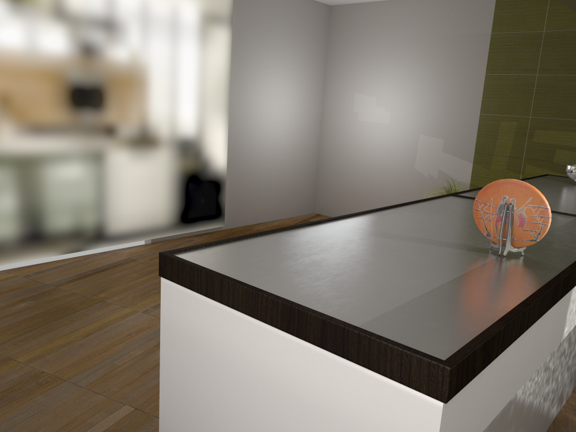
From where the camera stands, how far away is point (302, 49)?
6.37m

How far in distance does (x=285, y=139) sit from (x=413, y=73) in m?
1.72

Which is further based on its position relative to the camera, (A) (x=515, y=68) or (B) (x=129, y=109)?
(A) (x=515, y=68)

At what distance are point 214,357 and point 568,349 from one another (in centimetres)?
216

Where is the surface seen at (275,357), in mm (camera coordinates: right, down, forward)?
(-23, 252, 906)

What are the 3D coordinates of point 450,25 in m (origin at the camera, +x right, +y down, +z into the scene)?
(1.78, -2.09, 5.62)

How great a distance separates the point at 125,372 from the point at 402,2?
5118 millimetres

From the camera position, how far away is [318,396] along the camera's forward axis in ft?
2.78

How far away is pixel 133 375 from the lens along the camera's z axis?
2724 mm

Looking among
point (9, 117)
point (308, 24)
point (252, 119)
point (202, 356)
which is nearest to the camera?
point (202, 356)

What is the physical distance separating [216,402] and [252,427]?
103 mm

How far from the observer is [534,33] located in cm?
507

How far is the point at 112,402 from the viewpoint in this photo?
2479 millimetres

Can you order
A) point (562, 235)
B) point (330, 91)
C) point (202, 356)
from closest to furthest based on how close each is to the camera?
point (202, 356), point (562, 235), point (330, 91)

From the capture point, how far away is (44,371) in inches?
107

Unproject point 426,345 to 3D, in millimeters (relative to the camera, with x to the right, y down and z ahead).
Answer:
(204, 191, 752)

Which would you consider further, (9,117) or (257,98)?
(257,98)

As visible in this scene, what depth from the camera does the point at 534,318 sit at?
0.98m

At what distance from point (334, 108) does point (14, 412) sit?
533 cm

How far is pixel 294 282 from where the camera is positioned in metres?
0.98

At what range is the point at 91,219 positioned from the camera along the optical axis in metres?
4.64

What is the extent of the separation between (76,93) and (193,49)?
1.32 metres
